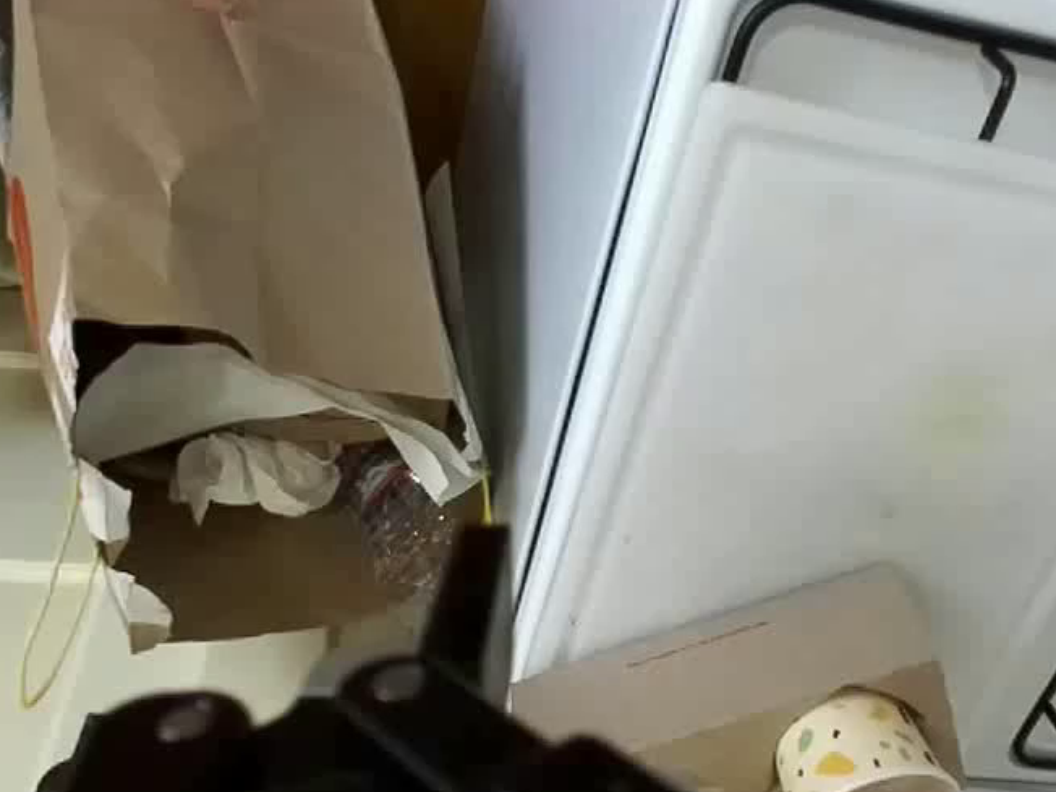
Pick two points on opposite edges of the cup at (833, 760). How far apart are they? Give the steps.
Real span: about 7.7 cm
Endpoints: (773, 764), (934, 755)
Apparent span = sqrt((934 - 773)^2 + (764 - 755)^2) = 161 px
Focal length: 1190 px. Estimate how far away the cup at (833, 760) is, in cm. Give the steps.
Depth = focal length * real span / apparent span = 1190 * 7.7 / 161 = 56.9 cm
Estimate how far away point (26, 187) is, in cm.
65.7
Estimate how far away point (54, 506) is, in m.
1.18
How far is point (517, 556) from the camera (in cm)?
66.1
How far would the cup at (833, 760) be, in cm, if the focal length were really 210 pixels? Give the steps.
Depth = focal length * real span / apparent span = 210 * 7.7 / 161 = 10.0 cm
